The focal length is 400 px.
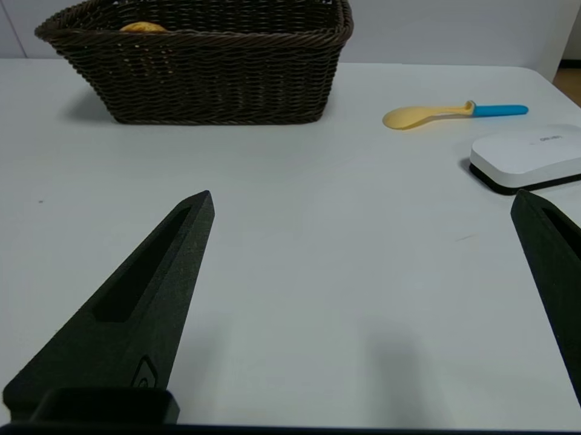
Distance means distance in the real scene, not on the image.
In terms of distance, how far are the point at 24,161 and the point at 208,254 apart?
0.744ft

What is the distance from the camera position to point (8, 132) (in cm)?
42.9

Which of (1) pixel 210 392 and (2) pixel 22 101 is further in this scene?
(2) pixel 22 101

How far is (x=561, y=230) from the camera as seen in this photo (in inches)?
3.89

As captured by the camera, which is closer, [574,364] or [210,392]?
[574,364]

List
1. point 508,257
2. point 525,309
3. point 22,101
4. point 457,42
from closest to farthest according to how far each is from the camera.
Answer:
point 525,309, point 508,257, point 22,101, point 457,42

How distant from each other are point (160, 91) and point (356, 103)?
22.1cm

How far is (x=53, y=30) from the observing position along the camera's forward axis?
0.372 meters

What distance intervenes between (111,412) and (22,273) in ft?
0.813

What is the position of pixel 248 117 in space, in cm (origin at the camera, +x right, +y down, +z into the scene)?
(-4.3, -10.6, 42.4)

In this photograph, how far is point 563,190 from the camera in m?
0.320

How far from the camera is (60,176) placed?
35.8 centimetres

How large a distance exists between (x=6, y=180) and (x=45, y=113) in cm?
14.0

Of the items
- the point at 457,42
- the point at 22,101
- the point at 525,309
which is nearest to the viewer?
the point at 525,309

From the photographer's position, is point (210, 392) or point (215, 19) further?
point (215, 19)

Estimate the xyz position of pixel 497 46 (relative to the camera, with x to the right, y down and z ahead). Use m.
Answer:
(0.310, -0.257, 0.564)

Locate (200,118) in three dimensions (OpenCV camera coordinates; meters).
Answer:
(-0.094, -0.105, 0.428)

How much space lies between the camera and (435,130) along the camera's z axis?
415 mm

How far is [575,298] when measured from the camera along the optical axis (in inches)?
3.34

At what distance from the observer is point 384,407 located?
0.607 feet

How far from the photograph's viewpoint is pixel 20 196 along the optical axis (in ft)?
1.099

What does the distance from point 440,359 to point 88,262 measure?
22.9 centimetres

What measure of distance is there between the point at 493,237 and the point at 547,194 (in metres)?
0.086
